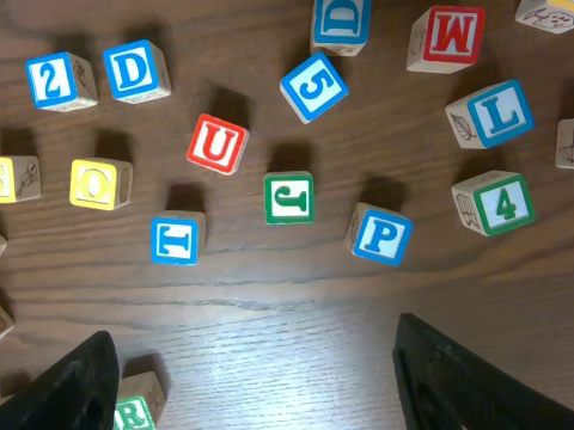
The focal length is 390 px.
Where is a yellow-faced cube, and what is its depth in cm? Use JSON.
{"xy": [102, 177], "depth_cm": 24.8}
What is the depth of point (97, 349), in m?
0.083
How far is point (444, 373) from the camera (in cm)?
6.9
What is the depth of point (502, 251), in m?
0.261
